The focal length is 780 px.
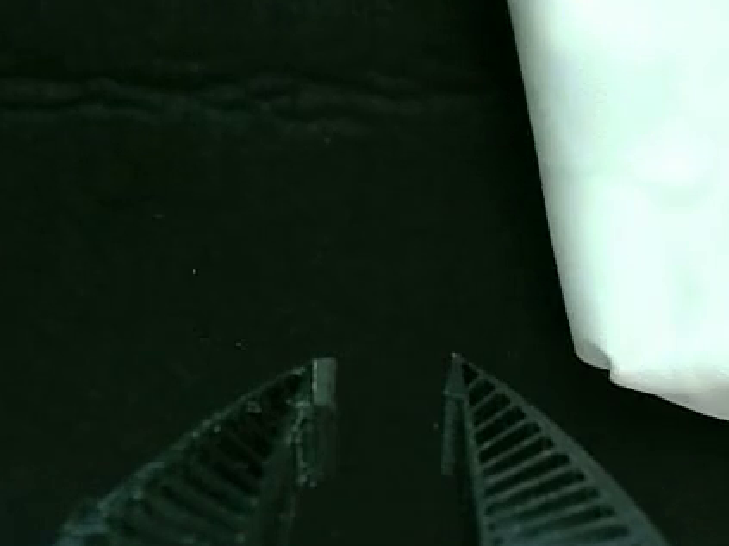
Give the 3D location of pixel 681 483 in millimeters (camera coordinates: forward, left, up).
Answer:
(220, -89, -59)

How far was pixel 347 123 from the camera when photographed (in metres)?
0.214

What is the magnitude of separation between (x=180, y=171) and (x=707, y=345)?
0.142 meters

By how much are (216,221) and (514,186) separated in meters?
0.082

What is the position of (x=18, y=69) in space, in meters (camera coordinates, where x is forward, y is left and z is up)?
(0.214, 0.093, 0.055)

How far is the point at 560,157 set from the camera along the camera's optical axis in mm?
189

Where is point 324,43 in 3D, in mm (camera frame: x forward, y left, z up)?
(213, 11, 62)

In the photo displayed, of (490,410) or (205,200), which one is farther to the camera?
(205,200)

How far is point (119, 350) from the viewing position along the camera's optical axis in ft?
0.713

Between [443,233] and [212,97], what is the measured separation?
0.073m

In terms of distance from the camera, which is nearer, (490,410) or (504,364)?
(490,410)

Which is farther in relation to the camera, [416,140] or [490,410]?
[416,140]

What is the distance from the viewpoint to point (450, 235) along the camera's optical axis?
215 mm

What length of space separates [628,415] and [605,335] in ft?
0.152

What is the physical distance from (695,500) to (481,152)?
0.378 feet

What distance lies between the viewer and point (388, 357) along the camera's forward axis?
21.6 centimetres

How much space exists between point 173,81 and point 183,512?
0.147 metres

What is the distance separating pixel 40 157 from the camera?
21.6 cm

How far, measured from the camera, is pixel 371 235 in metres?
0.215

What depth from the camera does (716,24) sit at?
19.2 centimetres

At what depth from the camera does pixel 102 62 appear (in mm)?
213
